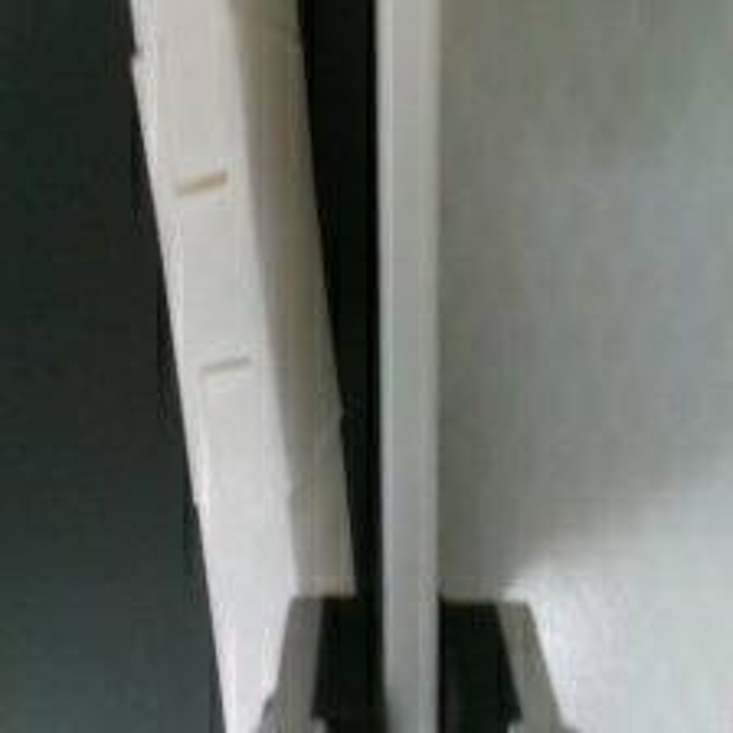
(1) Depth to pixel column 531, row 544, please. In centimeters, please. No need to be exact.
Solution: 9
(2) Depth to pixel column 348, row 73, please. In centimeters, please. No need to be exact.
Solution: 12
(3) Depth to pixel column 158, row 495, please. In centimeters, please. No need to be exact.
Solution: 15
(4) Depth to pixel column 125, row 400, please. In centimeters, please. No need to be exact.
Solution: 15
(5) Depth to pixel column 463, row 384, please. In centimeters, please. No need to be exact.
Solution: 9
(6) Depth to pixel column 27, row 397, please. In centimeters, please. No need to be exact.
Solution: 16
